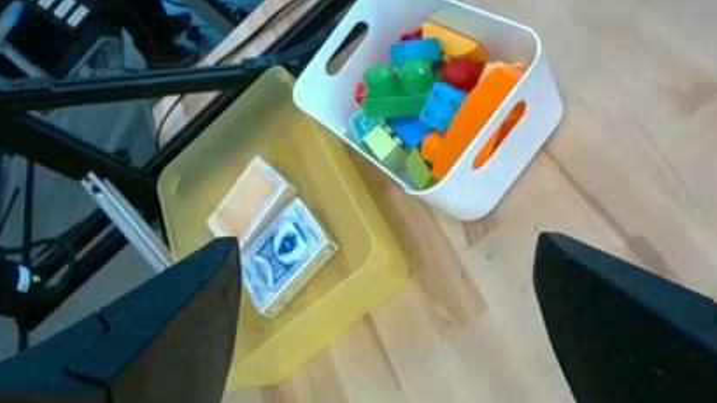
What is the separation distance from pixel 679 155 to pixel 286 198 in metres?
0.33

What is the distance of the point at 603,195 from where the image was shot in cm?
39.4

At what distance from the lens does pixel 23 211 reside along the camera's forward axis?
9.911 ft

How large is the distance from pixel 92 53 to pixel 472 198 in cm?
180.7

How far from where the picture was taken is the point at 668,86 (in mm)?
395

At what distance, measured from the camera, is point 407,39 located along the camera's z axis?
52.0 cm

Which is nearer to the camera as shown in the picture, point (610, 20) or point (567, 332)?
point (567, 332)

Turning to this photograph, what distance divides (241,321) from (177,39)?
179.3 centimetres

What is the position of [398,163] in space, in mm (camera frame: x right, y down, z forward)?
(33, -31, 469)

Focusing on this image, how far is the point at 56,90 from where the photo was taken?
531 mm

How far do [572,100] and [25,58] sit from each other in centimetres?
181.2

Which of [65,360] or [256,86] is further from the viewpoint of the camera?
[256,86]

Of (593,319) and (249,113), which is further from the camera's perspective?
(249,113)

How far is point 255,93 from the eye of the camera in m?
0.57

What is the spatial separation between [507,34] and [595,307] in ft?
1.16

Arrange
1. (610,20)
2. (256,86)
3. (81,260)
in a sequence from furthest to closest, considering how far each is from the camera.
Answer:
1. (81,260)
2. (256,86)
3. (610,20)

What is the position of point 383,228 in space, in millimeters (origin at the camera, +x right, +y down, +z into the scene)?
(19, 21, 453)

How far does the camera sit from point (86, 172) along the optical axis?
0.61 metres

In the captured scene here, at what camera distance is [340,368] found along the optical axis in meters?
0.46

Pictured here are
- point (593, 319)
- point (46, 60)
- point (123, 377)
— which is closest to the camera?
point (123, 377)

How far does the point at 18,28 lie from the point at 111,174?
1.40 m

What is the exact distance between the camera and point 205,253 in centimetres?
9.7

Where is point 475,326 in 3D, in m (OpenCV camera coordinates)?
(0.083, 0.089, 0.413)
